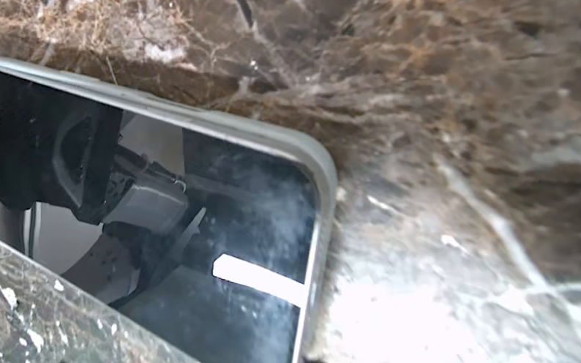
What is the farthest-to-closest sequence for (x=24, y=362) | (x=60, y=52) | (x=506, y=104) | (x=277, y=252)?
(x=24, y=362) > (x=60, y=52) > (x=277, y=252) > (x=506, y=104)

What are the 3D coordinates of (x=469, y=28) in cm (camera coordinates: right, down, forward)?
(4.0, -3.4, 12.3)

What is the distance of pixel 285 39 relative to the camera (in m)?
0.138

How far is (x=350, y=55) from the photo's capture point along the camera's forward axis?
0.437 feet

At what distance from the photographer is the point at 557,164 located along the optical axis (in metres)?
0.126

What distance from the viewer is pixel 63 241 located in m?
0.179

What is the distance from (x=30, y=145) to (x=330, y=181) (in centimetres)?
11.3

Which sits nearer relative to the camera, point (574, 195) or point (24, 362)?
point (574, 195)

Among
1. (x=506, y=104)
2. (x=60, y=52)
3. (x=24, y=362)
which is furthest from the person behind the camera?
(x=24, y=362)

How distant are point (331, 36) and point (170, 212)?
2.80 inches

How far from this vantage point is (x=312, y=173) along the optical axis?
0.136 meters

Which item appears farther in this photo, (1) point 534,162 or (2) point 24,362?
(2) point 24,362

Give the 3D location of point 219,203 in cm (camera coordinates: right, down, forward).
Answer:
(-2.2, 0.6, 14.9)

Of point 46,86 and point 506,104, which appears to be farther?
point 46,86

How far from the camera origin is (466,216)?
0.136m

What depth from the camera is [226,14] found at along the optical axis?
141 mm

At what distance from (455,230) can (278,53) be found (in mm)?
62

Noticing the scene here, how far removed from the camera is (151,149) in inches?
5.99

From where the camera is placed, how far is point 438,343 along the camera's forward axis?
0.484ft

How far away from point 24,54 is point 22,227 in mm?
66

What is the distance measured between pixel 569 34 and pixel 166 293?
5.09 inches

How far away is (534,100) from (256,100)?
6.7 centimetres

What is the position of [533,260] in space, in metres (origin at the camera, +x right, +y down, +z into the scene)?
(0.054, 0.016, 0.133)
